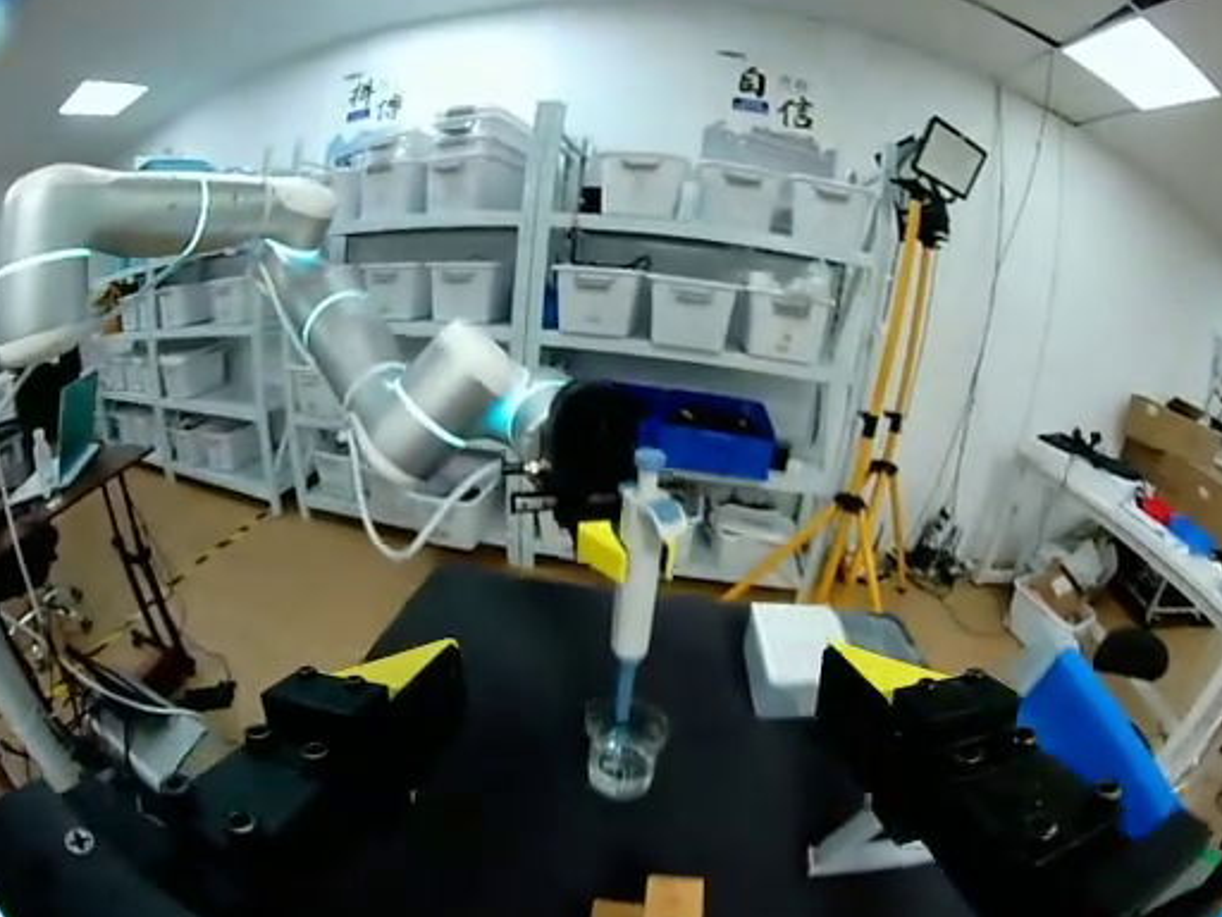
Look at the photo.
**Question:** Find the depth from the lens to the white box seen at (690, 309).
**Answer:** 153.5 centimeters

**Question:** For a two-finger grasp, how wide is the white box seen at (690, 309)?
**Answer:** 24.3 centimeters

